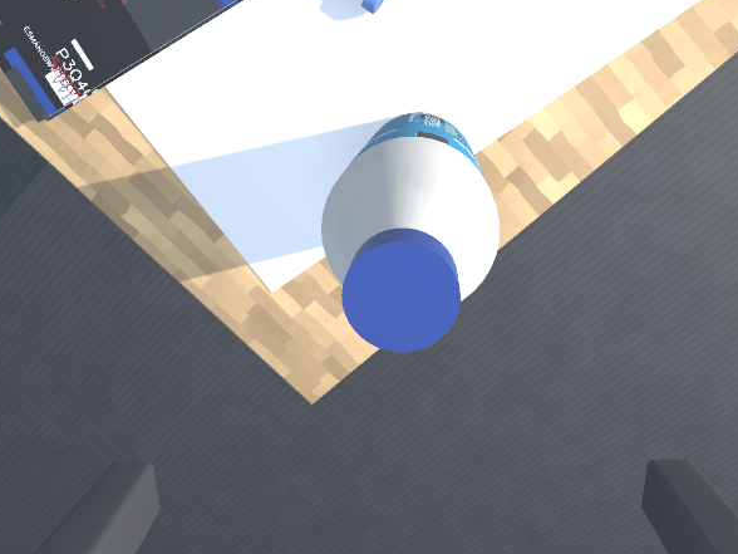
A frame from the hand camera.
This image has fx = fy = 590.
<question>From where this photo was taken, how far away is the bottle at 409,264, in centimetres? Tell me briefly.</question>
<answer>Along the camera's viewing axis, the bottle at 409,264 is 14.6 cm out.</answer>
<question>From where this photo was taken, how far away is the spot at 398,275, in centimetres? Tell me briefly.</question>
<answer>Along the camera's viewing axis, the spot at 398,275 is 14.7 cm out.</answer>
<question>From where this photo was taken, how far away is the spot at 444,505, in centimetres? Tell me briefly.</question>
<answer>Along the camera's viewing axis, the spot at 444,505 is 115.5 cm out.</answer>
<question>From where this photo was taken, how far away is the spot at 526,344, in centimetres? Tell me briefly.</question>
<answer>Along the camera's viewing axis, the spot at 526,344 is 102.3 cm out.</answer>
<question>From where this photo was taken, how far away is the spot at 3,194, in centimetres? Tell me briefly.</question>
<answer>Along the camera's viewing axis, the spot at 3,194 is 102.8 cm out.</answer>
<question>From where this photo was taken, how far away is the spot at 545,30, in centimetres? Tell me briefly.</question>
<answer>Along the camera's viewing axis, the spot at 545,30 is 30.5 cm out.</answer>
